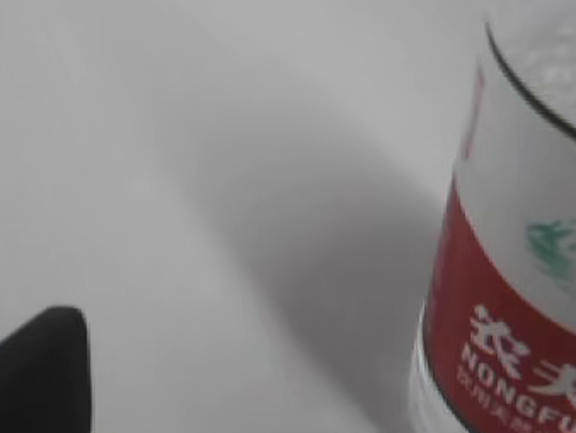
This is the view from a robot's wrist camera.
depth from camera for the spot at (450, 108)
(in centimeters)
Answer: It's 29.1 centimeters away.
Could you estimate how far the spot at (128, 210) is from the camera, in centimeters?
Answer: It's about 26.3 centimeters away.
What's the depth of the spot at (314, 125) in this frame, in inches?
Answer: It's about 11.3 inches away.
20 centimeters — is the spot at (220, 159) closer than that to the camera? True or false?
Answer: false
